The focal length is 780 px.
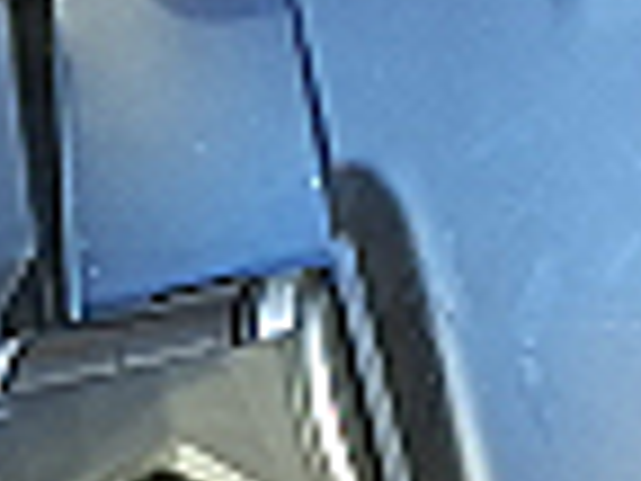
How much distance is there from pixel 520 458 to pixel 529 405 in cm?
2.4

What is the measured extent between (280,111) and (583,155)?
6.29 inches

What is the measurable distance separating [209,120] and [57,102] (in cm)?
11.2

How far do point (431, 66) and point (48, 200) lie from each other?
9.50 inches

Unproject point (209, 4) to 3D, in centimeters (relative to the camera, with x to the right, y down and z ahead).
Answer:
(-6.8, -14.3, 46.9)

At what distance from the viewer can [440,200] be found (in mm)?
379

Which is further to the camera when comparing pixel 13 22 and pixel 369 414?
pixel 13 22

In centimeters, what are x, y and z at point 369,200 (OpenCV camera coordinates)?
(2.3, -2.0, 38.8)

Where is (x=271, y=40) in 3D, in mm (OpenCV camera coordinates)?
(-29, -114, 444)

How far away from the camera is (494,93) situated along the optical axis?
1.234 feet

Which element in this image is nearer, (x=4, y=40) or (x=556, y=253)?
(x=556, y=253)

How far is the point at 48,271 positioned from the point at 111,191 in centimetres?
6.1

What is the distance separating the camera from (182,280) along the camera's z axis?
1.422 feet

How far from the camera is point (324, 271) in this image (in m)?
0.372

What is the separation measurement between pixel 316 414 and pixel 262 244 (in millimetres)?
127

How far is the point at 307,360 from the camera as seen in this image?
0.323m

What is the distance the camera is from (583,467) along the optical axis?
35.1 centimetres

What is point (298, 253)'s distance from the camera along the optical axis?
0.413 metres

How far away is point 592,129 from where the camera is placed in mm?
364

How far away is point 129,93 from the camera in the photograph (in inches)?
18.69
